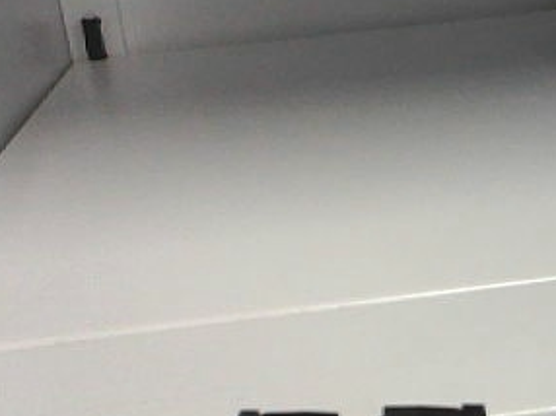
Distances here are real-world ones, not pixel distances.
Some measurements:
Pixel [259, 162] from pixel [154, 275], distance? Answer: about 103 mm
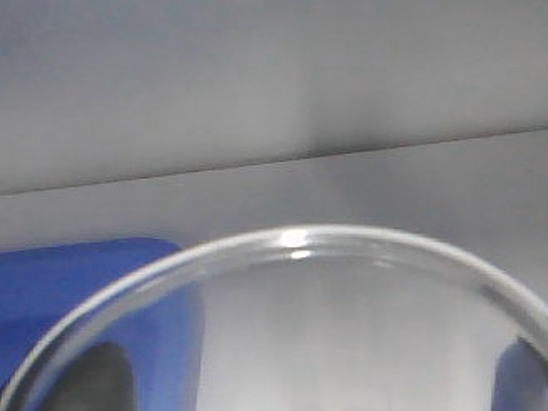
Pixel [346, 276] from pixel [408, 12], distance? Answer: about 455 mm
